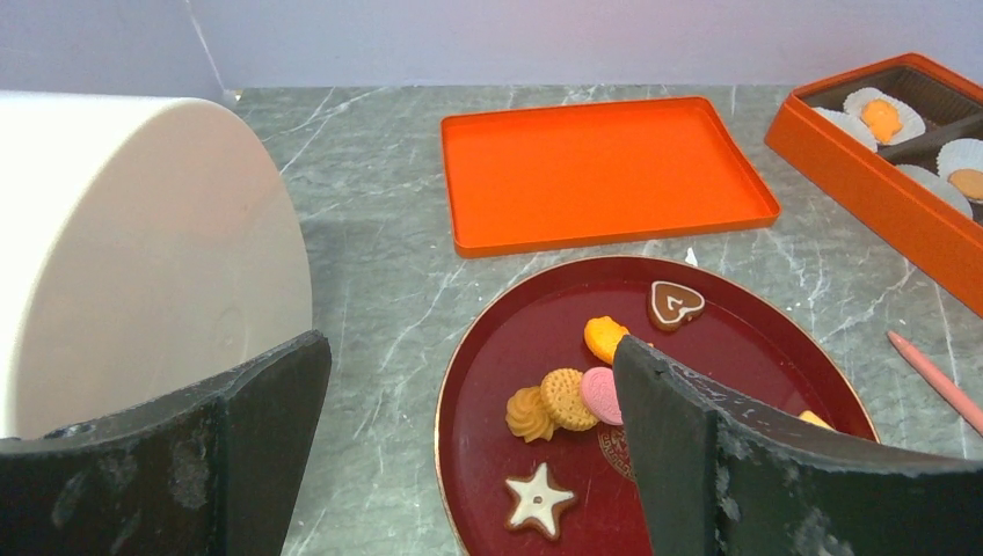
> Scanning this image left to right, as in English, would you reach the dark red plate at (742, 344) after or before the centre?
After.
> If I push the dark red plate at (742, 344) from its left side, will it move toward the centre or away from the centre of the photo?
Away from the centre.
